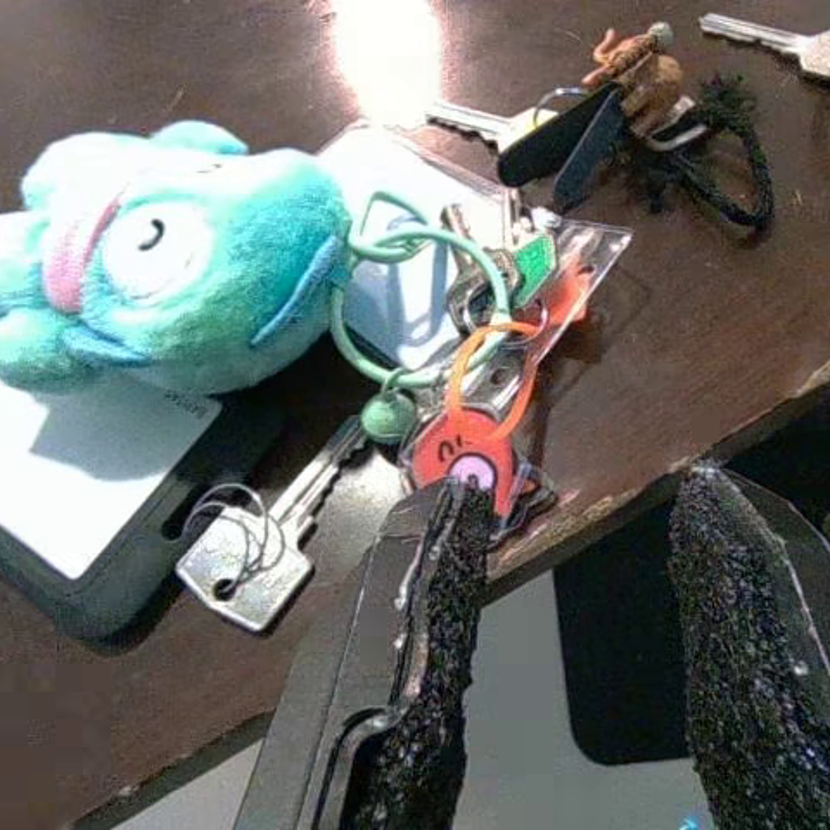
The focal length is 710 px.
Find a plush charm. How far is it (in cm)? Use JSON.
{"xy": [173, 258], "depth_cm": 14.4}
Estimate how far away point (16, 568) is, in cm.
15.5
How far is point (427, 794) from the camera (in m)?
0.070
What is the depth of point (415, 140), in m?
0.212
